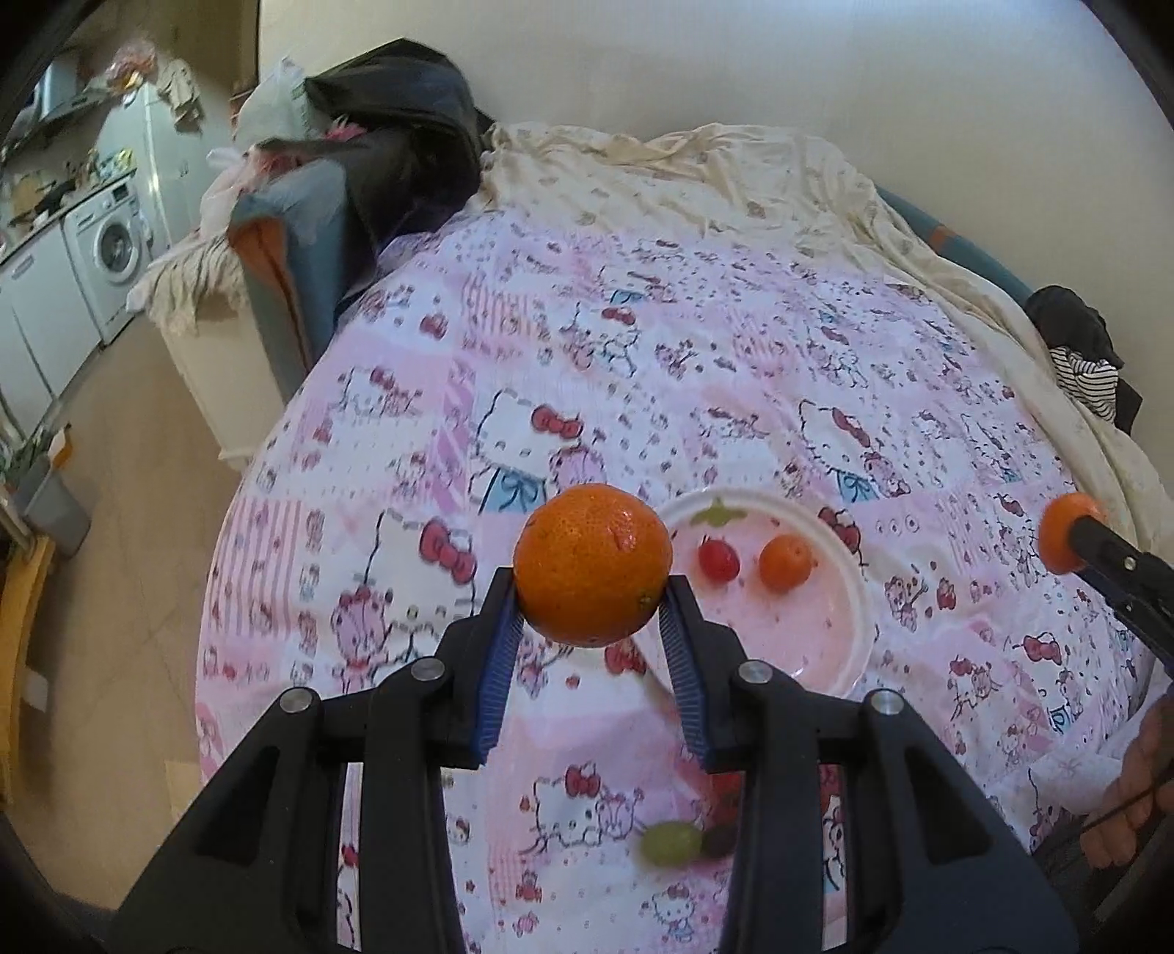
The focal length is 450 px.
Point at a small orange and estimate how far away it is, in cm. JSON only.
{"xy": [593, 555], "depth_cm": 10.2}
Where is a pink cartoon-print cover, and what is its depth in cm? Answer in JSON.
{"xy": [519, 362], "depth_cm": 43.4}
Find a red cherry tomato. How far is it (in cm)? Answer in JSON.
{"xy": [719, 561], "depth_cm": 31.8}
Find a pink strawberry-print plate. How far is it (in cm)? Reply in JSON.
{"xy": [813, 634], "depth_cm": 30.0}
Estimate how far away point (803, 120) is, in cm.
114.6
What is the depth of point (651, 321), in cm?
52.8
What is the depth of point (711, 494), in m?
0.36
